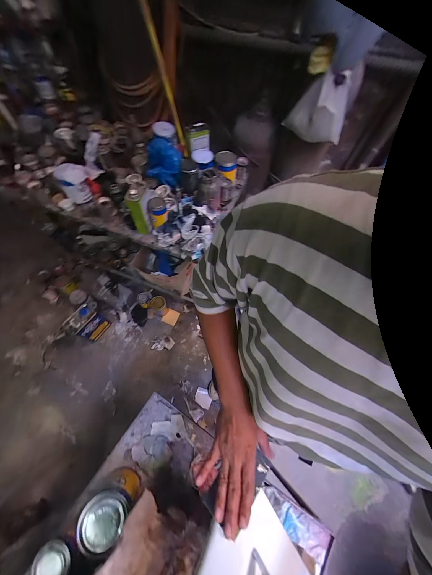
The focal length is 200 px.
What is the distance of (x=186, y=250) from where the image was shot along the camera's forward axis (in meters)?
0.80

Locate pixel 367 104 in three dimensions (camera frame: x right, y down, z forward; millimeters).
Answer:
(835, -1009, 1121)

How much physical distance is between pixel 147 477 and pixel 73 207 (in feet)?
3.48

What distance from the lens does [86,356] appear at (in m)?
1.31

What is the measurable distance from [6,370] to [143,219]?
1.28m

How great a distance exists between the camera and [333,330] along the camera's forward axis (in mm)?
190

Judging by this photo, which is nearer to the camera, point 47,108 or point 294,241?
point 294,241

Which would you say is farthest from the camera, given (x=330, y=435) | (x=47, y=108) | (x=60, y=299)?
(x=60, y=299)

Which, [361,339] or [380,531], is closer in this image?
[361,339]

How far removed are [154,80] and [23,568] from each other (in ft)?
7.24

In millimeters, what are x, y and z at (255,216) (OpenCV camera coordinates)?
(40, -74, 210)

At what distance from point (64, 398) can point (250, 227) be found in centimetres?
152.6

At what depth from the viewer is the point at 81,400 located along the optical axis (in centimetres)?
120.7

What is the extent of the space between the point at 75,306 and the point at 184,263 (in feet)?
2.81

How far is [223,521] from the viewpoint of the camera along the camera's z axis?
0.31 meters

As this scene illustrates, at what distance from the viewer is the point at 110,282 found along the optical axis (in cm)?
140.0

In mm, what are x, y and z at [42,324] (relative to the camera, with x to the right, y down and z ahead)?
(-1172, 251, 1372)

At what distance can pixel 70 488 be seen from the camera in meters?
1.06

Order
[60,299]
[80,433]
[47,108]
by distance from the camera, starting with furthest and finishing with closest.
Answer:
[60,299], [80,433], [47,108]

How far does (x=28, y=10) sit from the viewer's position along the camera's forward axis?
3.089ft

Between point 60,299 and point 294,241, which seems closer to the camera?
point 294,241

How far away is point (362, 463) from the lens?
301 mm

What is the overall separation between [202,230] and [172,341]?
2.763 feet
